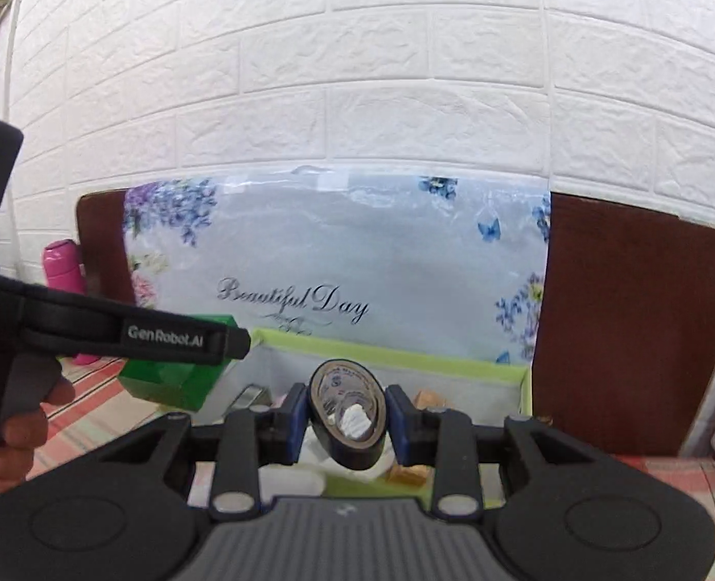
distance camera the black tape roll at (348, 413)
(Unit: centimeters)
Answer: Close to 12.7 cm.
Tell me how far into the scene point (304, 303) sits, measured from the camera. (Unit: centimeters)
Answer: Roughly 37.1 cm from the viewpoint.
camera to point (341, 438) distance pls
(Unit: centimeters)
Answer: Roughly 11.8 cm.
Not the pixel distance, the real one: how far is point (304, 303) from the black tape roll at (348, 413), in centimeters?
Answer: Roughly 25.1 cm.
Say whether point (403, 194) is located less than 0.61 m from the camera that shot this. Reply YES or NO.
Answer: YES.
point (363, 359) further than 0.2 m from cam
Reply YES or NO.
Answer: YES.
